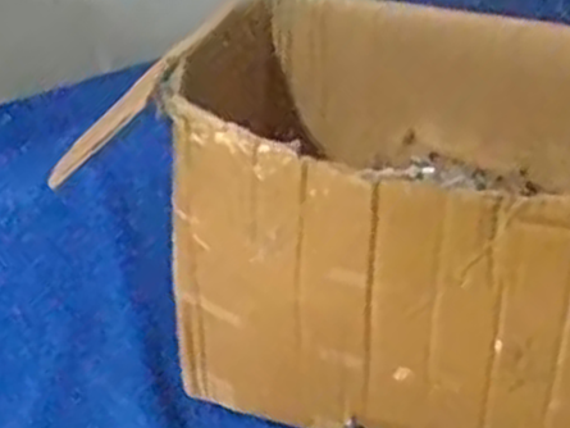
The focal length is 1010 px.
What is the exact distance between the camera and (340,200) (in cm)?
47.6

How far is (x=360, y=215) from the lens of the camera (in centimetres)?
47.7

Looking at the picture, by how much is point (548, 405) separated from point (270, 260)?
164 millimetres

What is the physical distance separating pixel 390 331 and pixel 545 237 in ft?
0.324

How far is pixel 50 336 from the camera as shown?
2.151ft

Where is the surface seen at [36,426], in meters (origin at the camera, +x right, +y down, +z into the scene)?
(-0.145, 0.124, 0.599)

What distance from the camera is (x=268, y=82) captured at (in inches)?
25.18

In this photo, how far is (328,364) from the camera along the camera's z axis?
0.548 metres

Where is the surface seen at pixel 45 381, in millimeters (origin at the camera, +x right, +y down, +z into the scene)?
(-146, 103, 627)

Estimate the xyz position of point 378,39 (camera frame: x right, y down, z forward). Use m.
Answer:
(0.061, -0.112, 0.668)

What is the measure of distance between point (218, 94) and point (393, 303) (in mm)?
179

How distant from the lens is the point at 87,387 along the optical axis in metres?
0.619

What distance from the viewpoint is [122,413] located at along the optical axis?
599 mm

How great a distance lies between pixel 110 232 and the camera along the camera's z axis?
712 millimetres

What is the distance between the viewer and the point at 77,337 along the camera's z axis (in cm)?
65.3

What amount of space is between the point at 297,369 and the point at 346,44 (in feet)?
0.759

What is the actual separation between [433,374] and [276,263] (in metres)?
0.100
